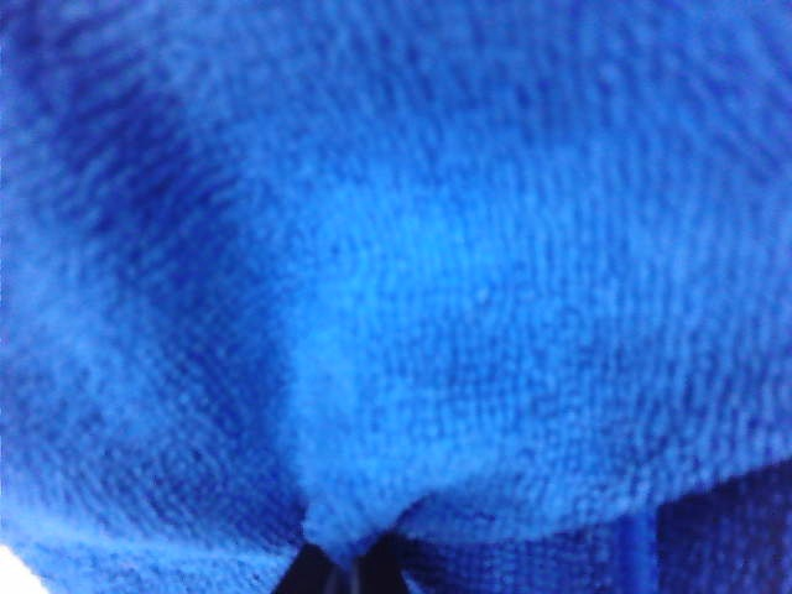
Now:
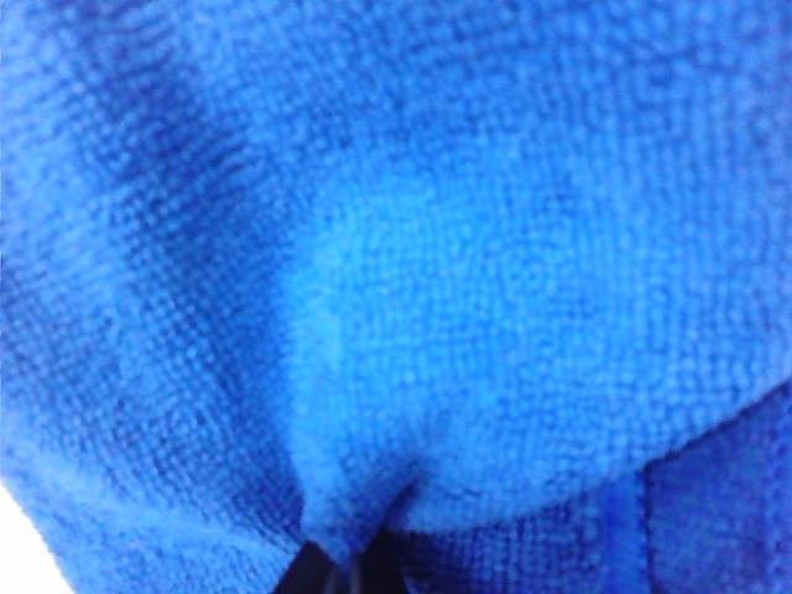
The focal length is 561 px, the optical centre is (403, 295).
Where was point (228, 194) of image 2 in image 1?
moved
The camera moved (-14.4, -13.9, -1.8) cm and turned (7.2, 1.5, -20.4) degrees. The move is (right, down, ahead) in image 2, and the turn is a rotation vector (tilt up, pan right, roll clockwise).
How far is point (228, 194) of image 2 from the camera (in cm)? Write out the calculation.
Match in image 1: it moved, so can't triangulate
Estimated depth ≈ 8.3 cm
